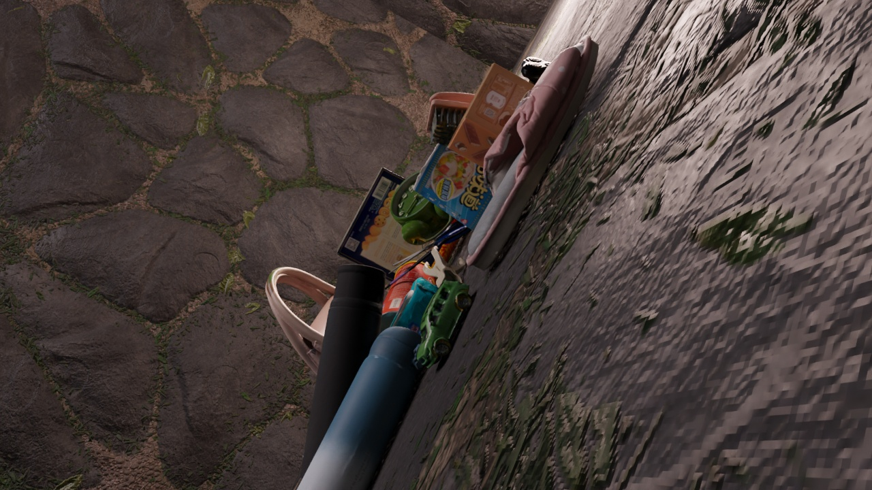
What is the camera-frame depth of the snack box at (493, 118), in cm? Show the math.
Opposite edges: (513, 73), (465, 158)
Actual size parallel to the image plane ≈ 12.0 cm
Size in the image = √((513 - 465)² + (158 - 73)²) = 98 px
Focal length ≈ 630 px
Depth = focal length × actual size / size in the image = 630 × 12.0 / 98 = 77.1 cm
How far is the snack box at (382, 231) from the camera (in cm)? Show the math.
Opposite edges: (401, 175), (356, 263)
Actual size parallel to the image plane ≈ 18.1 cm
Size in the image = √((401 - 356)² + (263 - 175)²) = 99 px
Depth = focal length × actual size / size in the image = 630 × 18.1 / 99 = 115.2 cm
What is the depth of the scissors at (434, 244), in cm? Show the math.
Opposite edges: (399, 266), (460, 222)
Actual size parallel to the image plane ≈ 11.9 cm
Size in the image = √((460 - 399)² + (266 - 222)²) = 75 px
Depth = focal length × actual size / size in the image = 630 × 11.9 / 75 = 100.0 cm
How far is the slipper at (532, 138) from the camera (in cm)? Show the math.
Opposite edges: (589, 37), (466, 265)
Actual size parallel to the image plane ≈ 26.0 cm
Size in the image = √((589 - 466)² + (265 - 37)²) = 259 px
Depth = focal length × actual size / size in the image = 630 × 26.0 / 259 = 63.2 cm
